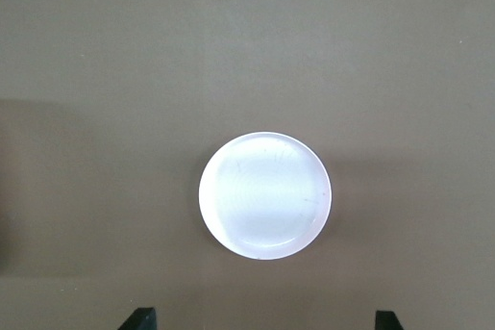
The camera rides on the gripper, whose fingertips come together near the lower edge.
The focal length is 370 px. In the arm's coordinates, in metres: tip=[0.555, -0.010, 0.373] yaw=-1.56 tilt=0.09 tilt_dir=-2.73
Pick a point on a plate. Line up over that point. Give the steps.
Plate: at (264, 186)
Going straight down, the gripper lands at: (274, 174)
Gap right in the picture ≈ -0.014 m
Gap up in the picture ≈ -0.016 m
Picture right, in the arm's axes = (cos(yaw), sin(yaw)) = (cos(-1.56), sin(-1.56)) = (0.011, -1.000)
Picture up, in the arm's axes = (-sin(yaw), cos(yaw)) = (1.000, 0.011)
Move = gap right * picture right + gap up * picture up = -0.014 * (0.011, -1.000) + (-0.016) * (1.000, 0.011) = (-0.016, 0.014) m
Goal = tip + move = (0.555, -0.010) + (-0.016, 0.014) = (0.539, 0.004) m
Distance to move = sqrt((-0.016)^2 + 0.014^2) = 0.021 m
Already lined up (within 0.02 m)? 0.021 >= 0.02, so no
